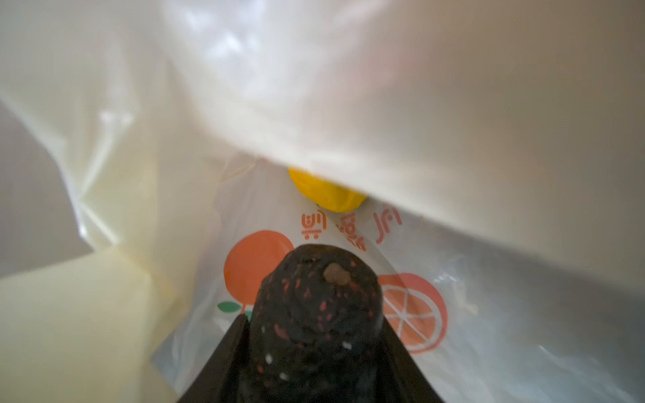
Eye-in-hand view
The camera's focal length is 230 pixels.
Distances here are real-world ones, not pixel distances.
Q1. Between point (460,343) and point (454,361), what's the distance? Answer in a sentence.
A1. The distance from point (460,343) to point (454,361) is 12 millimetres.

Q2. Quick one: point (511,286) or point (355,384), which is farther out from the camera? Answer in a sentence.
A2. As for point (355,384) and point (511,286), the farther away is point (511,286).

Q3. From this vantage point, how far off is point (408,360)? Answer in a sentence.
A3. The distance from the camera to point (408,360) is 62 millimetres.

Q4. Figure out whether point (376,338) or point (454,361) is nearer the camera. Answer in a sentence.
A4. Looking at point (454,361) and point (376,338), the camera sits closer to point (376,338).

